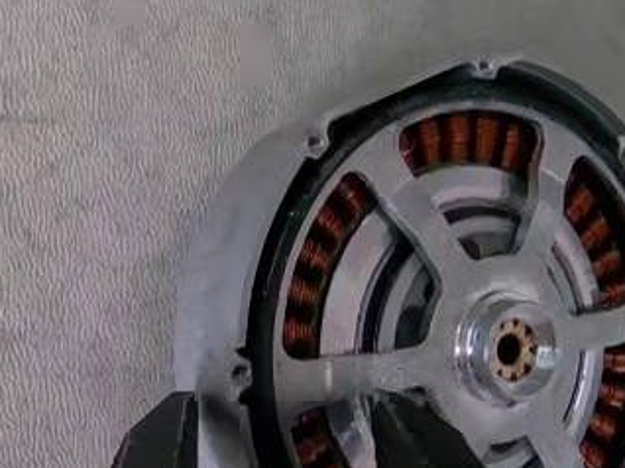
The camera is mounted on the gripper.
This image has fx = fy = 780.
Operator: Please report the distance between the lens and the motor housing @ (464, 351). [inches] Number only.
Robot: 4.7
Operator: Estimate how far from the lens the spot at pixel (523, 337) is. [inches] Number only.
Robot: 4.8
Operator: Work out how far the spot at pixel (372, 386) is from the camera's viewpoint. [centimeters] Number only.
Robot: 11.4
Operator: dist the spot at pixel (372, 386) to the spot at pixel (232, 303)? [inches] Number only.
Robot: 1.0
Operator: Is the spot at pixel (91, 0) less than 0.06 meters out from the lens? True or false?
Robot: False.
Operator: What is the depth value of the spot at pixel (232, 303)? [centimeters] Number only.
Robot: 10.8
